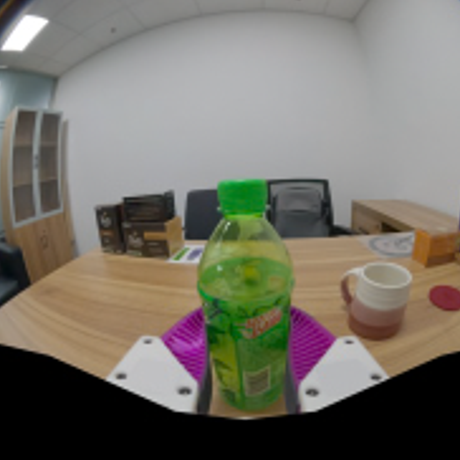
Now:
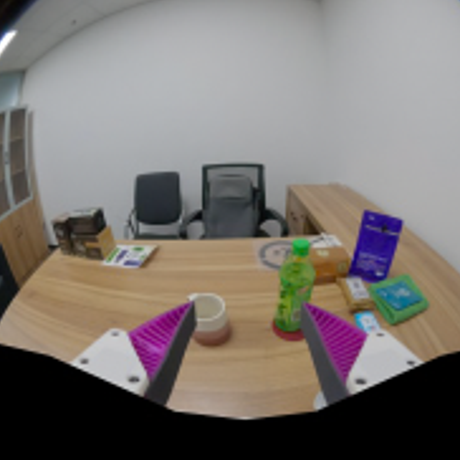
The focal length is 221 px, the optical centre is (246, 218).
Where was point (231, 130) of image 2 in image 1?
[289, 147]
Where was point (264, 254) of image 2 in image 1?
[374, 246]
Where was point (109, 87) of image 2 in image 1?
[158, 99]
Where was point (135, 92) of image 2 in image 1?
[186, 105]
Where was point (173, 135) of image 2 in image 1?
[228, 151]
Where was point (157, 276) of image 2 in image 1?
hidden
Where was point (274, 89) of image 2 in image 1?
[328, 106]
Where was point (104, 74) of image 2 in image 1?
[151, 86]
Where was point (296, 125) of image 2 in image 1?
[352, 142]
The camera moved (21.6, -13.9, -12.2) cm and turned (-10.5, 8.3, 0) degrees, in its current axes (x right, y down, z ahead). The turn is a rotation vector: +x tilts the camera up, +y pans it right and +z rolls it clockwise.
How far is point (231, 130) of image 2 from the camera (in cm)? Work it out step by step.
Match in image 1: (289, 147)
Lens distortion: too large to triangulate
Depth by eye: about 160.7 cm
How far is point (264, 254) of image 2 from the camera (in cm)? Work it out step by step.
Match in image 1: (374, 246)
Lens distortion: too large to triangulate
Depth by eye: about 70.5 cm
